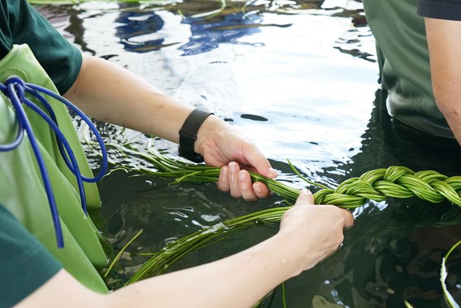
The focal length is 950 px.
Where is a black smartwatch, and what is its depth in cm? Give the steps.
Position in the image: (191, 135)
Endpoints: (186, 158), (196, 108)
Size in pixels = sqrt((196 - 186)**2 + (158 - 108)**2) = 51 px
Physical size ~ 6.3 cm
Depth = focal length * physical size / size in pixels = 950 * 6.3 / 51 = 117.4 cm
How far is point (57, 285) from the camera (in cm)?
77.2
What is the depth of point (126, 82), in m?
1.165
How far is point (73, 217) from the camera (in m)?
0.967
